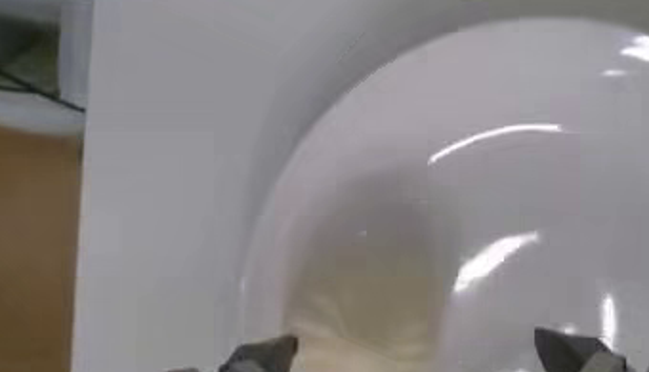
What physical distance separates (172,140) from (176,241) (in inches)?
2.18

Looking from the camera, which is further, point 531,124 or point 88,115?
point 88,115

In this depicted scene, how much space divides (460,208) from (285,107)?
11.0cm

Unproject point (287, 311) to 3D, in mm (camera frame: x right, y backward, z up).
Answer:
(-18, -329, -66)

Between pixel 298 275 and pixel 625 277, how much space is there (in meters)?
0.176

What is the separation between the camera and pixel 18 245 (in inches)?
46.26

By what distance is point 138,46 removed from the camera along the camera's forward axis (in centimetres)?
35.9

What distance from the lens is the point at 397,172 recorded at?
13.10 inches

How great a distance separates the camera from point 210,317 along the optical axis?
355 millimetres

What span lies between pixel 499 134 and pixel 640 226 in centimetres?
9.2

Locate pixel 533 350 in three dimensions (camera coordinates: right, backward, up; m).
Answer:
(0.114, -0.330, -0.090)

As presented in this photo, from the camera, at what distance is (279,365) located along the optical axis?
199 mm

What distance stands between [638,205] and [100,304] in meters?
0.300

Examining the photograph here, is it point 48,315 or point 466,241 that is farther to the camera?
point 48,315

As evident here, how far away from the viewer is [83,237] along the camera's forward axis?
1.196 ft

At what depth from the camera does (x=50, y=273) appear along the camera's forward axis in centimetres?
116.8

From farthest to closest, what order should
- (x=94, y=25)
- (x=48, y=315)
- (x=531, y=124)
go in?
(x=48, y=315) → (x=94, y=25) → (x=531, y=124)

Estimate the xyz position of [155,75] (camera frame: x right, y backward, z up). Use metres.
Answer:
(-0.090, -0.358, 0.060)

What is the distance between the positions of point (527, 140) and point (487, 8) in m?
0.074

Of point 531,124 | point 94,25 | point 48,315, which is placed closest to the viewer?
point 531,124

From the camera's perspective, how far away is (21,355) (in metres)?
1.181

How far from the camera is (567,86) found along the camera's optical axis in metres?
0.313

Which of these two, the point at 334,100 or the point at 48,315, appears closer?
the point at 334,100
